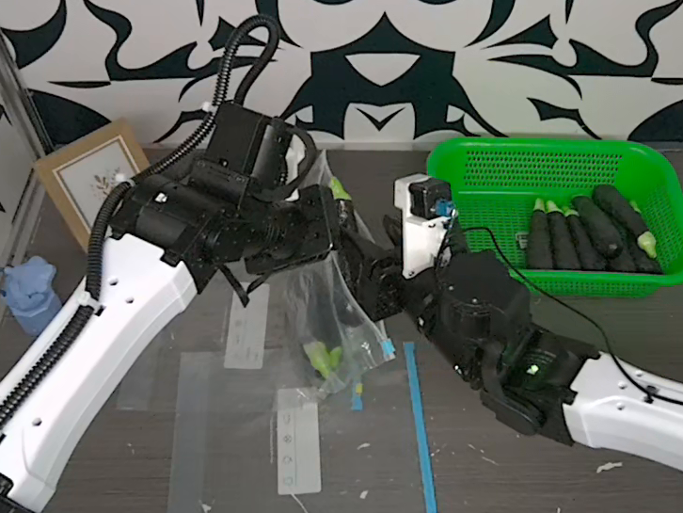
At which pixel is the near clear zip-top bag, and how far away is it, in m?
(267, 452), 0.897 m
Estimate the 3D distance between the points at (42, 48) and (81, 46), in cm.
6.6
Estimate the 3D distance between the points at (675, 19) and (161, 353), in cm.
90.4
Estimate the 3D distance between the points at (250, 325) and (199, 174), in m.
0.473
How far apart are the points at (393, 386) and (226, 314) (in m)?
0.261
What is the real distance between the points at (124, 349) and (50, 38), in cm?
78.0
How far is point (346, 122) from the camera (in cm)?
123.6
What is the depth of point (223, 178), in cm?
56.6
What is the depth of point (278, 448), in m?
0.896
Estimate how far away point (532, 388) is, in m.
0.580
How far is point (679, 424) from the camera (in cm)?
51.0
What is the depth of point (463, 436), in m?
0.915
